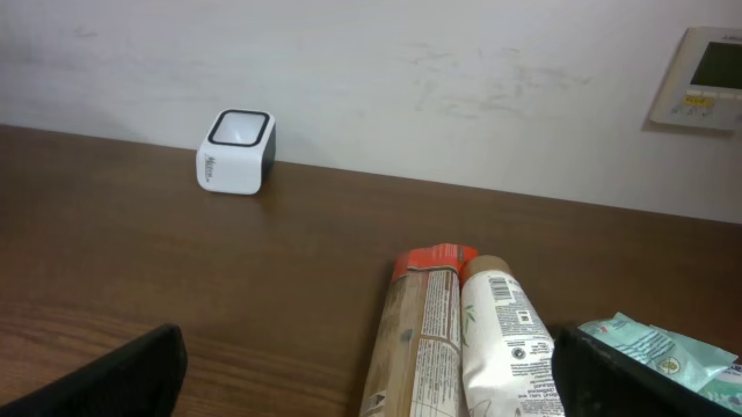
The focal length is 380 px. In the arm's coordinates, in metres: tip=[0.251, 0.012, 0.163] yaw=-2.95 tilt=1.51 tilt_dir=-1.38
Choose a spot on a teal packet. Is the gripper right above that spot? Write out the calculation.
Teal packet: at (671, 355)
Spot straight below the gripper: below the picture
Offset right in the picture ≈ 0.209 m
Offset up in the picture ≈ 0.106 m
Picture right, in the arm's axes = (cos(yaw), sin(yaw)) = (cos(-2.95), sin(-2.95)) = (-0.982, -0.190)
Picture up, in the arm's axes = (-sin(yaw), cos(yaw)) = (0.190, -0.982)
Move = offset right × picture right + offset up × picture up = 0.209 × (-0.982, -0.190) + 0.106 × (0.190, -0.982) = (-0.185, -0.144) m
Goal = tip + move = (0.251, 0.012) + (-0.185, -0.144) = (0.066, -0.132) m
Length of the move = √((-0.185)² + (-0.144)²) = 0.234 m
Lined up (within 0.02 m)? 0.234 ≥ 0.02, so no
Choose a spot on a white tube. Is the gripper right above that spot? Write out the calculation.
White tube: at (506, 341)
Spot straight below the gripper: below the picture
Offset right in the picture ≈ 0.095 m
Offset up in the picture ≈ 0.104 m
Picture right, in the arm's axes = (cos(yaw), sin(yaw)) = (cos(-2.95), sin(-2.95)) = (-0.982, -0.190)
Picture up, in the arm's axes = (-sin(yaw), cos(yaw)) = (0.190, -0.982)
Move = offset right × picture right + offset up × picture up = 0.095 × (-0.982, -0.190) + 0.104 × (0.190, -0.982) = (-0.074, -0.120) m
Goal = tip + move = (0.251, 0.012) + (-0.074, -0.120) = (0.177, -0.108) m
Length of the move = √((-0.074)² + (-0.120)²) = 0.141 m
Lined up (within 0.02 m)? 0.141 ≥ 0.02, so no
